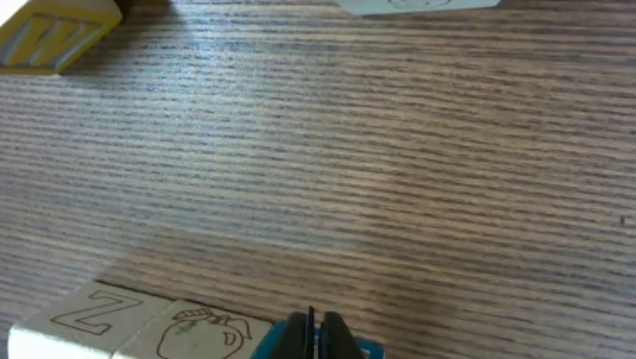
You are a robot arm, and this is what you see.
From the camera's viewpoint, the farther of point (69, 122) and point (529, 228) is point (69, 122).
The picture puts point (568, 239) at a depth of 10.2 centimetres.
The picture puts point (130, 236) at a depth of 13.3 centimetres.
A straight line from point (529, 228) to point (568, 239) would be 0.9 centimetres long.
The vector from point (385, 330) to point (261, 176) has a length of 5.1 centimetres.
As the crow flies, point (130, 236) to point (126, 289) is 1.7 centimetres.
Point (126, 289) appears at a camera distance of 13.6 centimetres.
From where the picture was taken, point (385, 330) is about 11.8 centimetres away.
